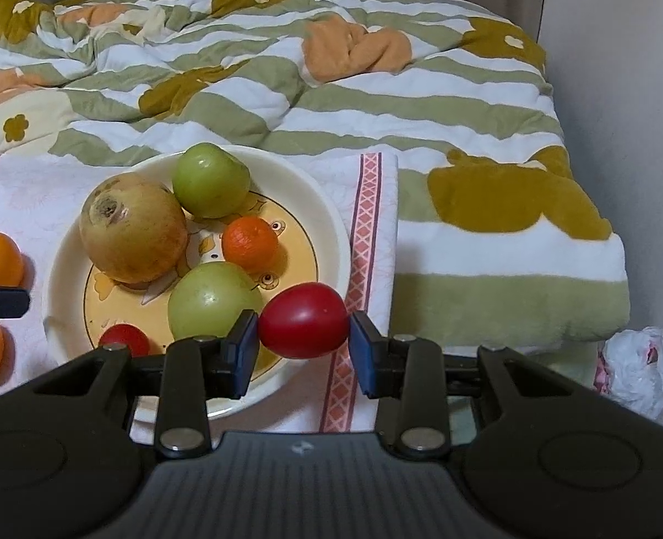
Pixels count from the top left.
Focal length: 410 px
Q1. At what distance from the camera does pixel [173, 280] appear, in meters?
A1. Approximately 0.262 meters.

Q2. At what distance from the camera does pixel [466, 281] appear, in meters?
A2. Close to 0.403 meters.

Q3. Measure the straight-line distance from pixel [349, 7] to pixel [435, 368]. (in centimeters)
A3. Roughly 101.5 centimeters.

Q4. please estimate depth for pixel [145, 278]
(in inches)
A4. Looks like 9.5 inches.

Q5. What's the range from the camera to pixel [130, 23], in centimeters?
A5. About 83.2 centimeters from the camera.

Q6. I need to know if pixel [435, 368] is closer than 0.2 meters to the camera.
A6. Yes.

